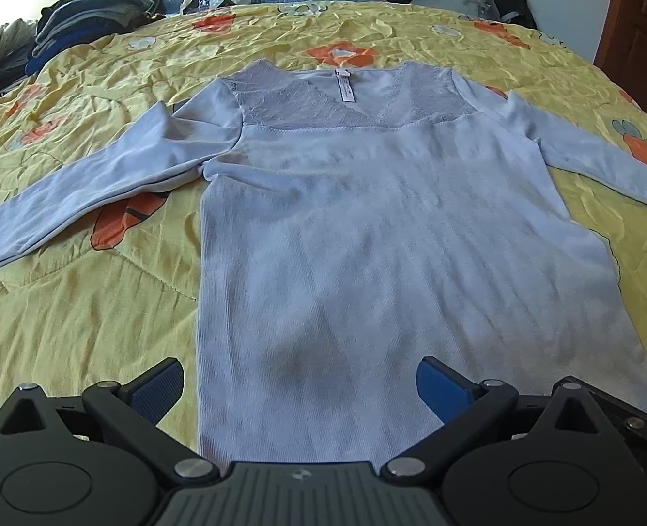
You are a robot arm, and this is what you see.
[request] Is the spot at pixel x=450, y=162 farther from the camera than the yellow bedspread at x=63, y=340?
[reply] Yes.
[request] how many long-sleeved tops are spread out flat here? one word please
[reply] one
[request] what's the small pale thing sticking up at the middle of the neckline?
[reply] a clothing tag
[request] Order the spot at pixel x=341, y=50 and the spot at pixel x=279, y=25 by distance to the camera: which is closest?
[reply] The spot at pixel x=341, y=50.
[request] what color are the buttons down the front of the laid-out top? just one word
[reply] none
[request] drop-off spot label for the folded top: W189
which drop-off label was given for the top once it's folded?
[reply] the folded top goes to the spot labeled W189.
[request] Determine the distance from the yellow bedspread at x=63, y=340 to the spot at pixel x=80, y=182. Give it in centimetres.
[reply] 15.9 cm.
